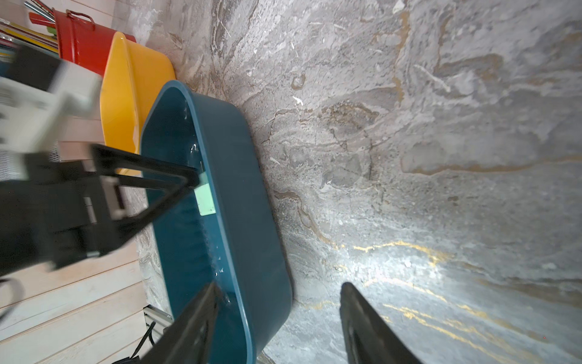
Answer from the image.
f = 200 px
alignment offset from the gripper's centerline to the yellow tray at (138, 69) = left 19.0 centimetres, up 9.0 centimetres
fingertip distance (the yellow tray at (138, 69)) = 31.7 centimetres
